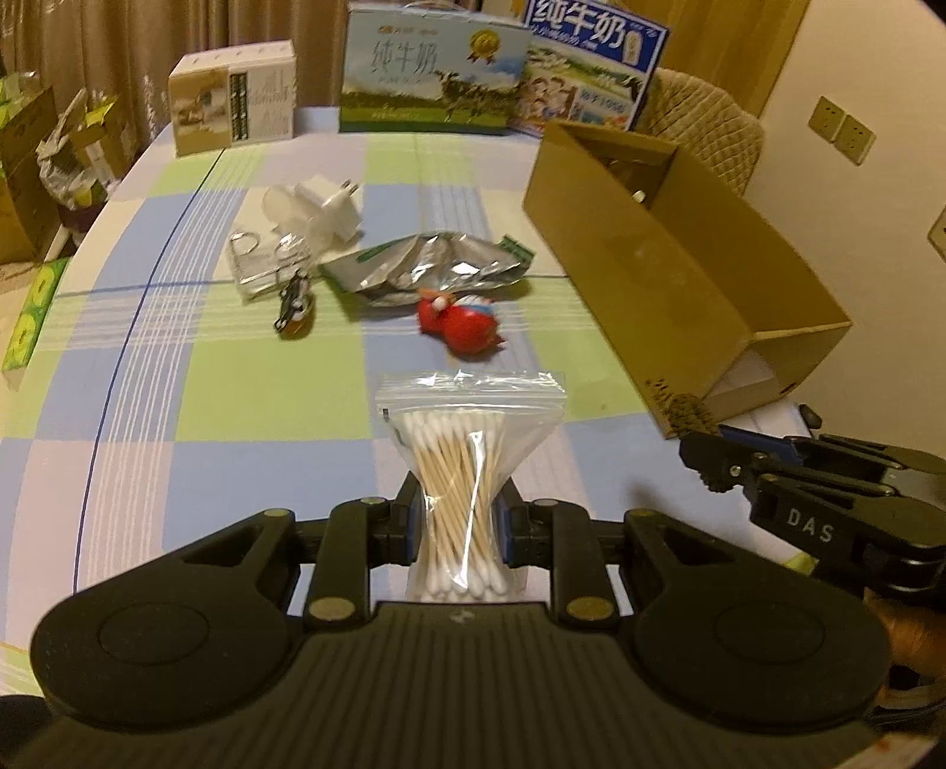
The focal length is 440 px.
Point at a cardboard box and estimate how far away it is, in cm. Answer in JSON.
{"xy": [704, 303], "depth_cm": 27.9}
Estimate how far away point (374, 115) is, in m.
0.567
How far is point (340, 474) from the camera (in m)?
0.280
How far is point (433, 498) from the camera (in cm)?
13.7
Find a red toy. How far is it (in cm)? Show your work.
Pixel: (465, 321)
Endpoints: (420, 325), (498, 325)
Span in the image = 498 - 420 = 78 px
True span ≈ 6.4 cm
Depth = focal length · true span / span in the image = 440 · 6.4 / 78 = 36.1 cm
